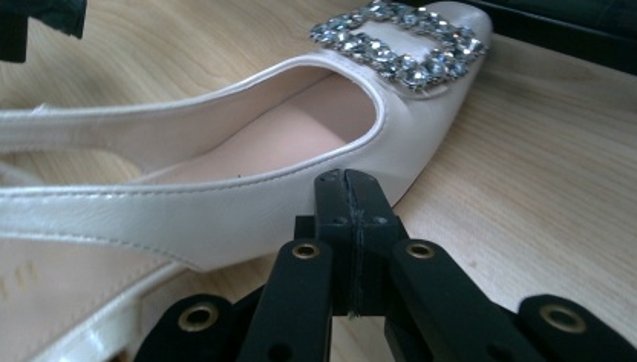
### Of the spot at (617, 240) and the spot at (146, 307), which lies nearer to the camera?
spot at (617, 240)

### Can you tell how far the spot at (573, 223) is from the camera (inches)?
4.3

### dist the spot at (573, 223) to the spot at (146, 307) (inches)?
6.4

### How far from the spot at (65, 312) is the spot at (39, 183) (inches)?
3.8

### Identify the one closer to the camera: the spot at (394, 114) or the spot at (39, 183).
spot at (394, 114)

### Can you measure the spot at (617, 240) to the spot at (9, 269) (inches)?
10.3

